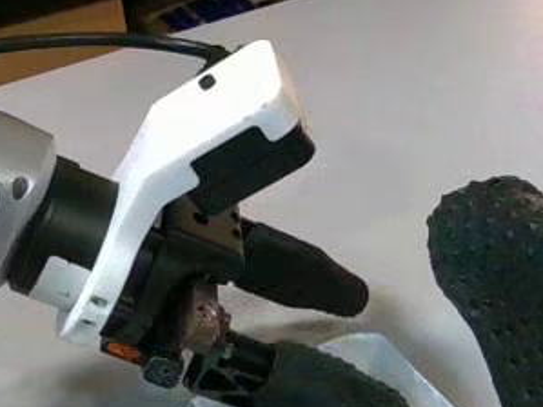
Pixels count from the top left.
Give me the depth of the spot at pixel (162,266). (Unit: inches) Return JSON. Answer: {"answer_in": 8.9}
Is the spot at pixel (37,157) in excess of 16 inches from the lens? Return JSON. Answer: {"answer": false}
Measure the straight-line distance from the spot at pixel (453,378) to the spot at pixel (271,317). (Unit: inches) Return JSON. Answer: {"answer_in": 3.0}
